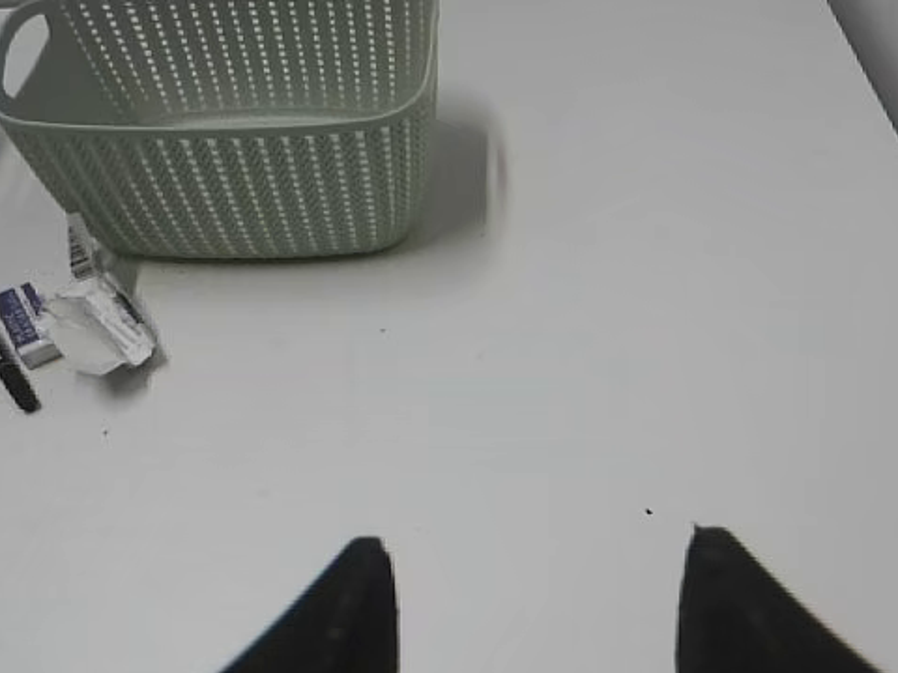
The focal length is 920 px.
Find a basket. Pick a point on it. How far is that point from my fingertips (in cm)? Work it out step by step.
Where the fingertips would meet: at (543, 607), depth ~ 12.1 cm
Basket: at (296, 159), depth ~ 42.0 cm
Ahead = object depth - fingertip depth = 42.0 - 12.1 = 29.9 cm
Right of the fingertips ~ -11.6 cm
Down from the fingertips ~ -14.2 cm
Total distance = sqrt(ahead**2 + right**2 + down**2) = sqrt(29.9**2 + (-11.6)**2 + (-14.2)**2) = 35.1 cm
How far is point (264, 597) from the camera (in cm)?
36.3
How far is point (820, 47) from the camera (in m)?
0.609
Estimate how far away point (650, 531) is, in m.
0.381
